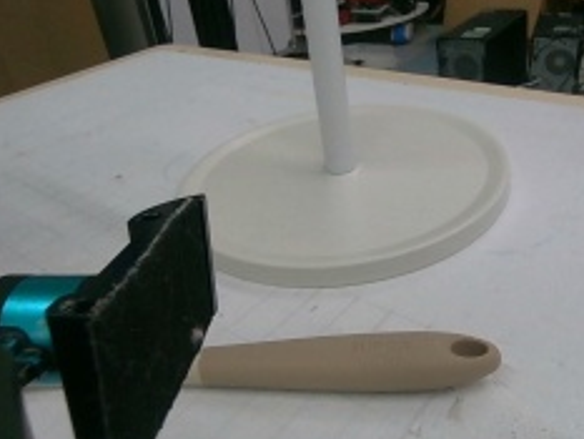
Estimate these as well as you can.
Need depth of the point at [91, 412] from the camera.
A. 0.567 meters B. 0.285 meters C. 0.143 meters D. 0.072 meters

D

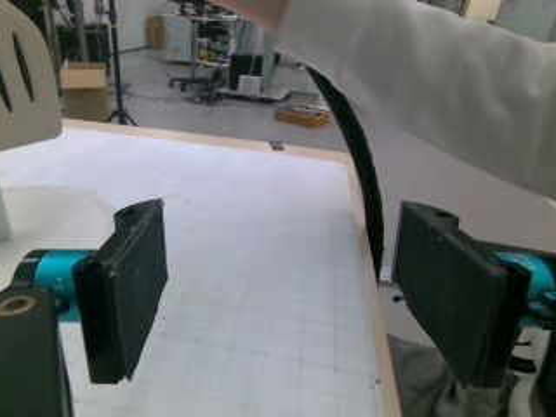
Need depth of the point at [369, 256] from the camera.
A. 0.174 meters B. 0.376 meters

B

